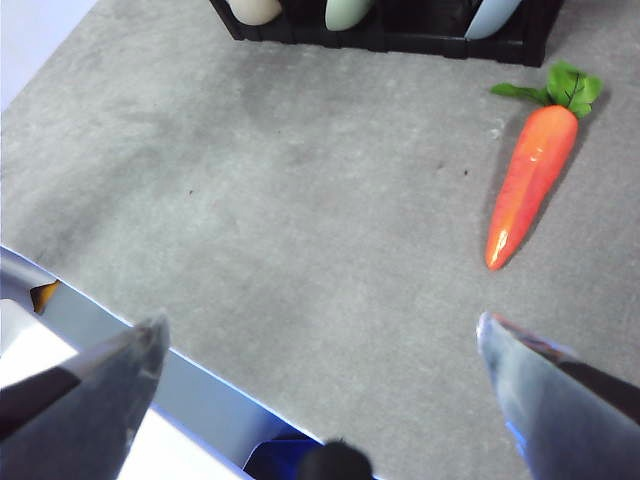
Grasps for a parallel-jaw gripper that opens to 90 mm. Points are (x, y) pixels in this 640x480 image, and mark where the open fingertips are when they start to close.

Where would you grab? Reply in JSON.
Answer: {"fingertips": [[490, 186], [557, 206]]}

